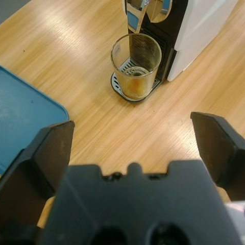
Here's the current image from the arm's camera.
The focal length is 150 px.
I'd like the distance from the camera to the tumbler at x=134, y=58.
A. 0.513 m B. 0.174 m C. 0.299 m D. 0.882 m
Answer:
C. 0.299 m
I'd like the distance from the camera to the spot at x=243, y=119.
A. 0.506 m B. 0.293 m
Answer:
B. 0.293 m
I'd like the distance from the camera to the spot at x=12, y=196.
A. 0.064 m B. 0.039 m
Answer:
A. 0.064 m
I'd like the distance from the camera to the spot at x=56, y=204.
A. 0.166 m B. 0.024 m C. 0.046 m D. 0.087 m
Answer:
C. 0.046 m
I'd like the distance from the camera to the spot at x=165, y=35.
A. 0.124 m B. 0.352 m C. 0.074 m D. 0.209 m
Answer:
D. 0.209 m
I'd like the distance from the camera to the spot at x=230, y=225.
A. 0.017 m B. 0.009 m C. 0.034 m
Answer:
C. 0.034 m
